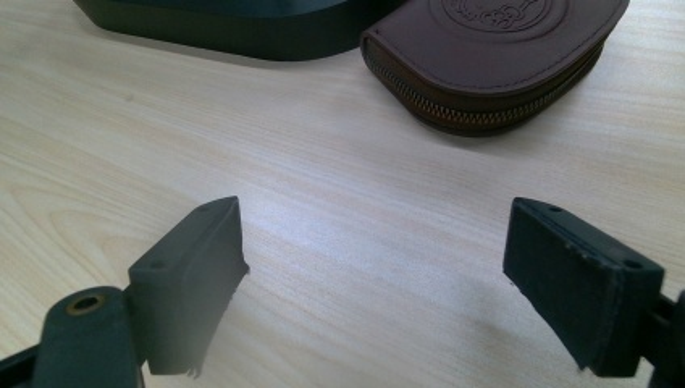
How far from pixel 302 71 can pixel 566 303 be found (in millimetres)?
172

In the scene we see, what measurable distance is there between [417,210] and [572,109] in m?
0.085

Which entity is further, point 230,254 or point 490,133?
point 490,133

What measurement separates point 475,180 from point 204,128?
0.471 ft

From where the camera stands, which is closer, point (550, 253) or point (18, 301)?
point (550, 253)

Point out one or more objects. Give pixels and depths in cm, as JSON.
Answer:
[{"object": "pouch", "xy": [491, 55], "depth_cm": 14.4}]

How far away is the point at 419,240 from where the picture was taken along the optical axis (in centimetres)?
14.1

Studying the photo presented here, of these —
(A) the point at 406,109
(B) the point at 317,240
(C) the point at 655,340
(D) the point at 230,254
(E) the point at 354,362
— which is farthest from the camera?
(A) the point at 406,109

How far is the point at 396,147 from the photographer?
164mm

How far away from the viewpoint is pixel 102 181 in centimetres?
18.9

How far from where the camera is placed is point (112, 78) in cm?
23.4

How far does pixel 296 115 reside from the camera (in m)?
0.185

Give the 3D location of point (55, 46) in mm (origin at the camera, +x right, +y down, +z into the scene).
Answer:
(-221, -114, 269)

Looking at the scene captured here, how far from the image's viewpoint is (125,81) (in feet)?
0.751

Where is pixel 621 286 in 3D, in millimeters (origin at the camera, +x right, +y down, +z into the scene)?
(49, 16, 61)

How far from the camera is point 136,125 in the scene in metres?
0.206

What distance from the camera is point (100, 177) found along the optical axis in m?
0.191
